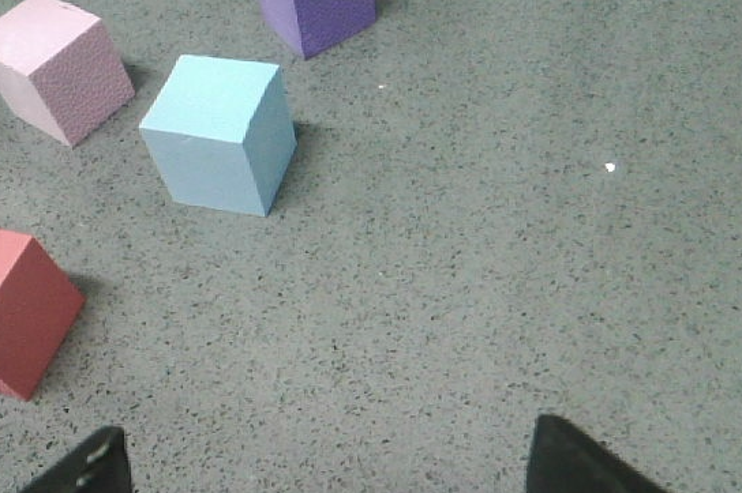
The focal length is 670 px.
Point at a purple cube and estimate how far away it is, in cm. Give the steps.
Position in the image: (314, 11)
Edges: (265, 17), (375, 17)
Apparent size = 375 − 265 = 110 px
Real size ≈ 7.7 cm
Distance = focal length × real size / apparent size = 670 × 7.7 / 110 = 46.9 cm
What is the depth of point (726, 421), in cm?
29.6
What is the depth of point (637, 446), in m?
0.29
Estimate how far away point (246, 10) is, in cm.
49.8
